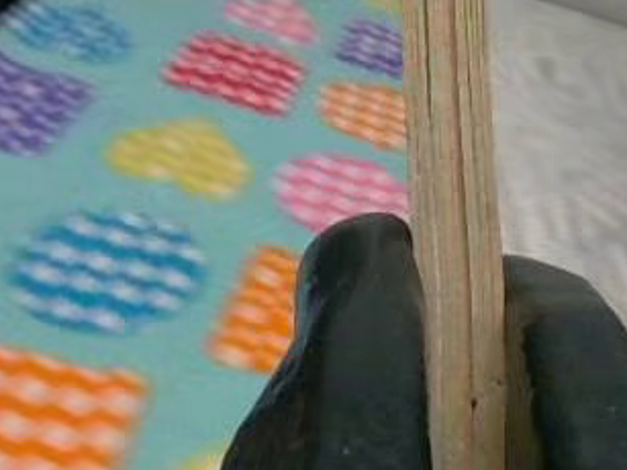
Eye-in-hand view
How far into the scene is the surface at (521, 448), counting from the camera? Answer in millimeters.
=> 68 millimeters
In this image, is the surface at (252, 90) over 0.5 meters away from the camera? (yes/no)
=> yes
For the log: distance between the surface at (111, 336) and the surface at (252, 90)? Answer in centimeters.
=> 37.0 centimeters
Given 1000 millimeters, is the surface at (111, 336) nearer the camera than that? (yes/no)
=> yes
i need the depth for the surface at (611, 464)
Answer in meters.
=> 0.059 meters
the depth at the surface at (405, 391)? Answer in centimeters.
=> 6.4 centimeters
